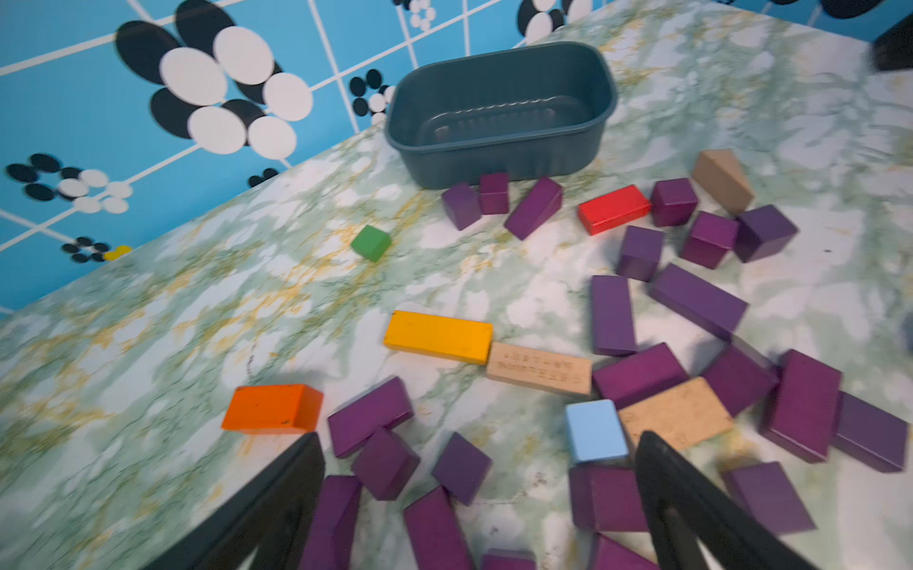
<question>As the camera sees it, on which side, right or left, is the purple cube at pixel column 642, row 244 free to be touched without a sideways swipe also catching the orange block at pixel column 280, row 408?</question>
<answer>right</answer>
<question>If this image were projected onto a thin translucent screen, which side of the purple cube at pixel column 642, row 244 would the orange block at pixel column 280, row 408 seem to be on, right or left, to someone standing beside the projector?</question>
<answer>left</answer>
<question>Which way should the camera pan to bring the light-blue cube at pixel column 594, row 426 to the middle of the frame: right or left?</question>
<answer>right</answer>
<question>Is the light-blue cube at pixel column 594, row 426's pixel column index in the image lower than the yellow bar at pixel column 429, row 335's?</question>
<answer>no</answer>
